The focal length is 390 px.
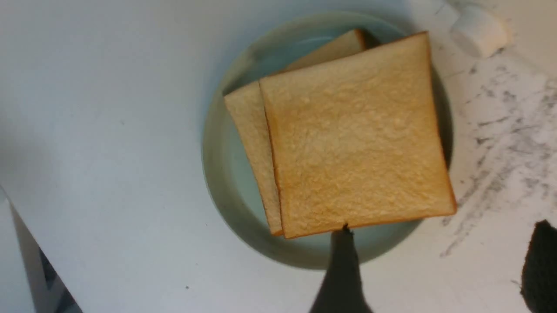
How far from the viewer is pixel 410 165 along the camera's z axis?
0.253 metres

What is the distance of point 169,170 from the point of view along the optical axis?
1.150 ft

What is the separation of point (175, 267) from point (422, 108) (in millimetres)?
239

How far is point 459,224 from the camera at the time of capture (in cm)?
27.8

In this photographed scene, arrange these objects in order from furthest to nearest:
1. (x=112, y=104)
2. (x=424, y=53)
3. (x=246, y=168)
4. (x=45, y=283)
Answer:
(x=45, y=283) → (x=112, y=104) → (x=246, y=168) → (x=424, y=53)

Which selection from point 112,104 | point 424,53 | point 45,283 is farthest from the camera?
point 45,283

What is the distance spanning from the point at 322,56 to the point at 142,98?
0.573 ft

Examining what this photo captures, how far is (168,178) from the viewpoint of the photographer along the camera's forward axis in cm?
35.0

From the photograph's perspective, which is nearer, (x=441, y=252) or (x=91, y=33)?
(x=441, y=252)

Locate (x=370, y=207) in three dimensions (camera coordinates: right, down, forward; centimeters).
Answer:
(5.5, 2.9, 26.0)

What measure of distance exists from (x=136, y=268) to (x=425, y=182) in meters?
0.258

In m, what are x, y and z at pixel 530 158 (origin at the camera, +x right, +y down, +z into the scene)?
(0.164, -0.004, 0.268)

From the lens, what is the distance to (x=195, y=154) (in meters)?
0.345

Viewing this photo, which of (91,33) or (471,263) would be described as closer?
(471,263)

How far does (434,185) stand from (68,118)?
13.42 inches

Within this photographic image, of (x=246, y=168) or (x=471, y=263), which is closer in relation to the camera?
(x=471, y=263)

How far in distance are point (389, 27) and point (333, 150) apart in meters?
0.107

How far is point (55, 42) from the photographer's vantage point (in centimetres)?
40.2

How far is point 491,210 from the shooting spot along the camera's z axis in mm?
273

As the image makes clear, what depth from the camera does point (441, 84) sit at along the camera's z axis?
0.277 m

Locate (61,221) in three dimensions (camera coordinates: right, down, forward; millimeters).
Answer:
(-216, 56, 381)

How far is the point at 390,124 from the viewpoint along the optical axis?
25.7 centimetres

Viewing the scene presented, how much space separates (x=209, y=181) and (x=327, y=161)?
10.3cm
